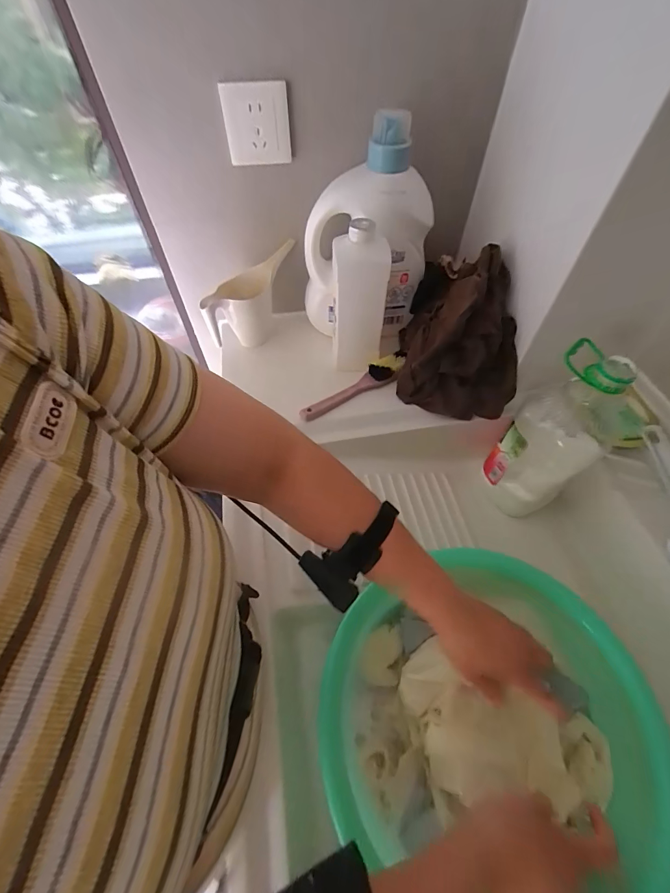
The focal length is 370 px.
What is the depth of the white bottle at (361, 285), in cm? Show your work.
Endpoints: (361, 217), (361, 370)
True size ≈ 23.9 cm
Size in the image = 370 - 217 = 153 px
Distance from the camera = focal length × true size / size in the image = 370 × 23.9 / 153 = 57.8 cm
